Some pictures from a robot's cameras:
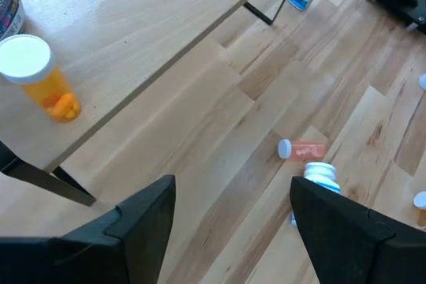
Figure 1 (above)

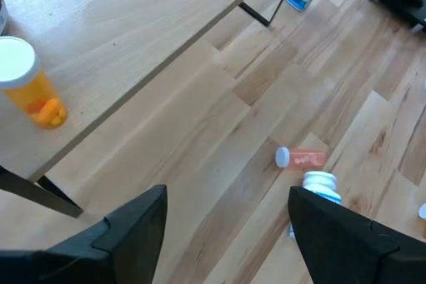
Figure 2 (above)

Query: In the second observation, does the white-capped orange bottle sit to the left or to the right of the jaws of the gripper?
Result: left
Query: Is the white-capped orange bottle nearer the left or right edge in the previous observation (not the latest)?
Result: left
